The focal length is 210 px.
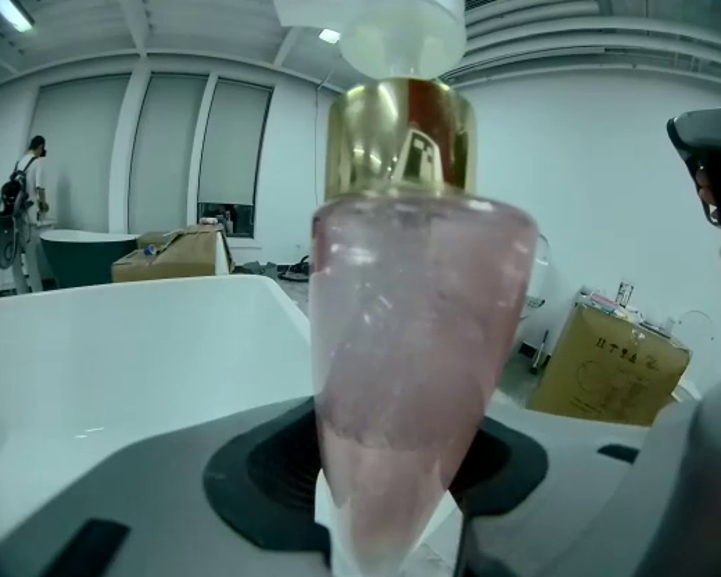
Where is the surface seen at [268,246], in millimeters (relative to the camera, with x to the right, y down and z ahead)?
(-1421, -653, 3086)

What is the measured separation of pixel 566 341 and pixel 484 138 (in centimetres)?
205.8

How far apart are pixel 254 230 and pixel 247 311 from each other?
2747 mm

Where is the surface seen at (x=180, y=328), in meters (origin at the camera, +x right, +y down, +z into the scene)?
(-0.551, 0.117, 0.532)

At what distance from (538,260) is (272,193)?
3321mm

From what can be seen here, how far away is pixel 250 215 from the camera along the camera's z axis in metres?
2.881

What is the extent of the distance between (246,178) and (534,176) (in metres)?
3.481

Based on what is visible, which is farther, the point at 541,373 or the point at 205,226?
the point at 205,226

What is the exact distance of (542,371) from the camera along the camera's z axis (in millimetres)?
1182

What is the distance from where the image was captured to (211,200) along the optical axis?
99.62 inches

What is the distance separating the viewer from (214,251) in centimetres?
132.4

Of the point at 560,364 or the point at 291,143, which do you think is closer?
the point at 560,364

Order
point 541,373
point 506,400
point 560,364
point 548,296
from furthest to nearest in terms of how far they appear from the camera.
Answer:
point 548,296 > point 541,373 > point 506,400 > point 560,364

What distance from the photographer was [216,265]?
1367 mm

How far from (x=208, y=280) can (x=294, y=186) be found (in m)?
2.913

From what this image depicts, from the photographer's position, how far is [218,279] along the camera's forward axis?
0.601 metres

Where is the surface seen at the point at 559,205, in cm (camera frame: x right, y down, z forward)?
(159.1, -68.3, 122.6)

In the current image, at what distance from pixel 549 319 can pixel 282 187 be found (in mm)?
3605

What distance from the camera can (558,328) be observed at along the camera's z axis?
4.131 feet

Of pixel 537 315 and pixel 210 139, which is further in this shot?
pixel 210 139

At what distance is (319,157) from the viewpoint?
3015mm

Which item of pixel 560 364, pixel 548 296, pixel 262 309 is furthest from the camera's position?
pixel 548 296

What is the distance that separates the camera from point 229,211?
2.716 m
